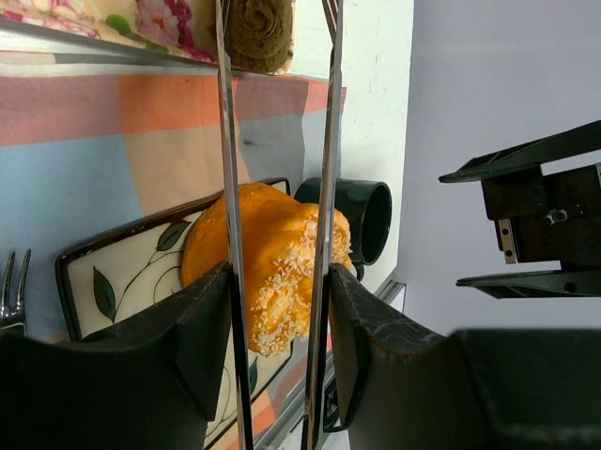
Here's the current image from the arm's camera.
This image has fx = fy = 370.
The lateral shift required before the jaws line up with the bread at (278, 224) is 0.5 centimetres left.
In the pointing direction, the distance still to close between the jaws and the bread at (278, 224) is 6.9 centimetres.
